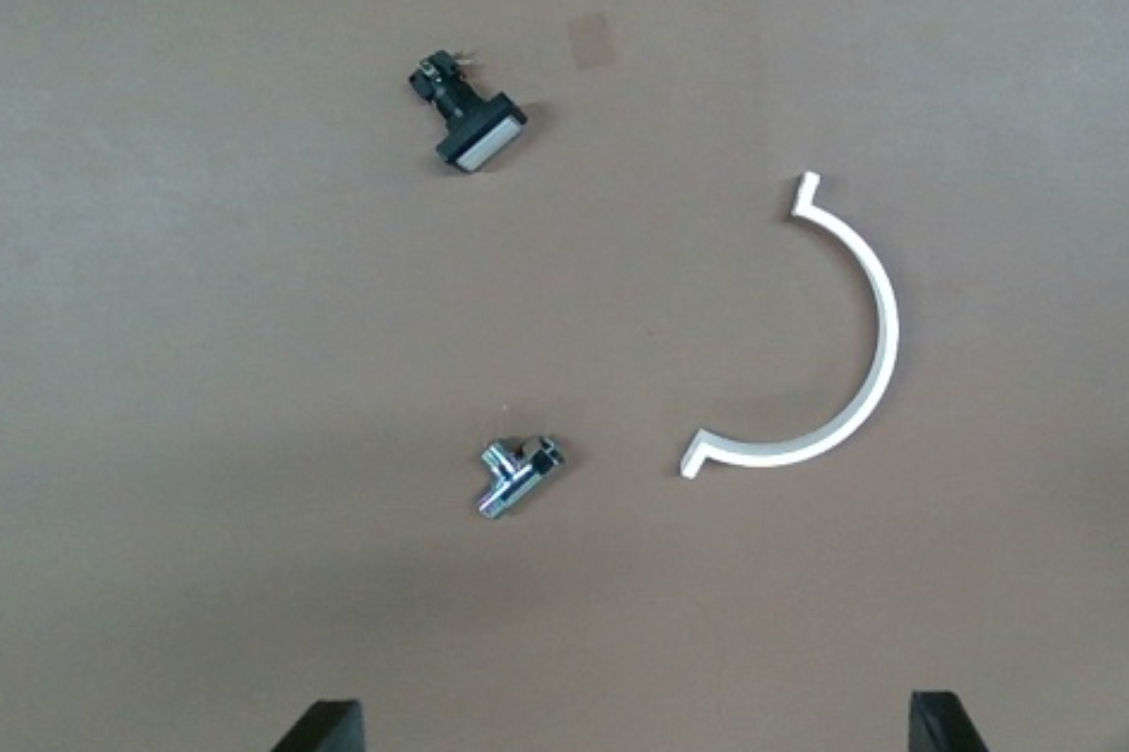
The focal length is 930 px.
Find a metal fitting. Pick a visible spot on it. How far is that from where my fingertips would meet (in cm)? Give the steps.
Where the fingertips would meet: pixel (641, 718), depth ≈ 16.4 cm
Metal fitting: pixel (518, 465), depth ≈ 55.6 cm
Ahead = object depth - fingertip depth = 55.6 - 16.4 = 39.2 cm
Right of the fingertips ≈ -9.8 cm
Down from the fingertips ≈ -0.4 cm
Total distance = √(ahead² + right² + down²) = √(39.2² + (-9.8)² + (-0.4)²) = 40.4 cm
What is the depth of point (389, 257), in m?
0.554
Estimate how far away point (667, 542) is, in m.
0.582
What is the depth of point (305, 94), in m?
0.539
